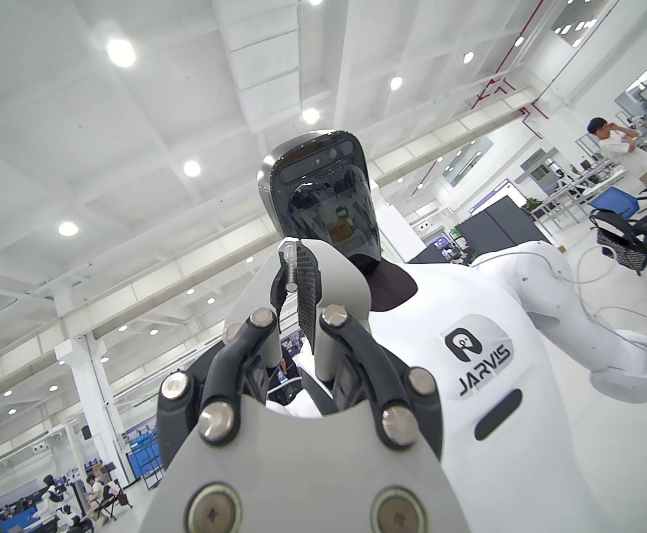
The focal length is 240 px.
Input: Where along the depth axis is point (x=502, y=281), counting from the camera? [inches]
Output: 13.8 inches.
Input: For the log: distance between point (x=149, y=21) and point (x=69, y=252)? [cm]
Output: 331.5 centimeters.
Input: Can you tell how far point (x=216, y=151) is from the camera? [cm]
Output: 332.8 centimeters.
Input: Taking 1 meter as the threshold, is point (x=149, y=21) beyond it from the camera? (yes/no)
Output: Yes.
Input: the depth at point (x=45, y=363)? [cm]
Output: 402.2 centimeters.
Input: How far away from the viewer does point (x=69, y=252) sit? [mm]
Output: 3483 millimeters.
